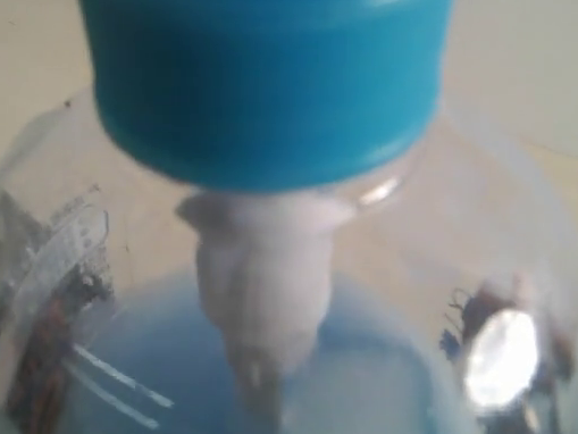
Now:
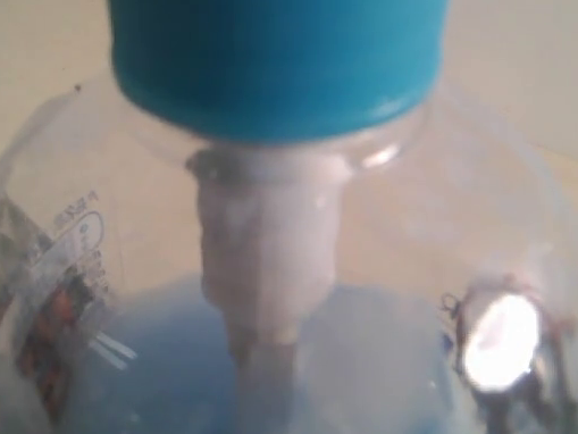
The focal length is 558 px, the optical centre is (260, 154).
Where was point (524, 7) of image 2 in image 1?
[526, 15]
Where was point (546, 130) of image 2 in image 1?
[552, 135]
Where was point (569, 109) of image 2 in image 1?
[574, 114]
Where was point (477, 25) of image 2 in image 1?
[480, 34]
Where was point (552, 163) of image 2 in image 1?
[558, 167]
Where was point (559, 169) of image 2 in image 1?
[565, 174]
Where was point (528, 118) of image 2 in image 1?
[534, 124]
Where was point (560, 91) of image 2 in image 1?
[564, 97]
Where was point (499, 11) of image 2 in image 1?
[501, 20]
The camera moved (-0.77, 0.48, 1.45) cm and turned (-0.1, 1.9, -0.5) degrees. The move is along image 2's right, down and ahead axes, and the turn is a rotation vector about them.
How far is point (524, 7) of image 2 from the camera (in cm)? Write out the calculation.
Same point in image 1: (526, 15)
Lens distortion: small
Corrected for the turn = (526, 15) rotated by (0.1, -1.9, 0.5) degrees = (505, 18)
Parallax in x = 505 − 524 = -19 px
Pixels from centre = 505 − 260 = 245 px
Depth = (focal length × move right − pixels from centre × move ahead) / parallax = (558 × (-0.77) − 245 × 1.45) / (-19) = (-429.66 − 355.25) / (-19) = -784.91 / (-19) = 41.3 cm
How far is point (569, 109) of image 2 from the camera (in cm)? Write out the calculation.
Same point in image 1: (574, 114)
Lens distortion: small
Corrected for the turn = (574, 114) rotated by (0.1, -1.9, 0.5) degrees = (550, 116)
Parallax in x = 550 − 569 = -19 px
Pixels from centre = 550 − 260 = 290 px
Depth = (focal length × move right − pixels from centre × move ahead) / parallax = (558 × (-0.77) − 290 × 1.45) / (-19) = (-429.66 − 420.5) / (-19) = -850.16 / (-19) = 44.7 cm
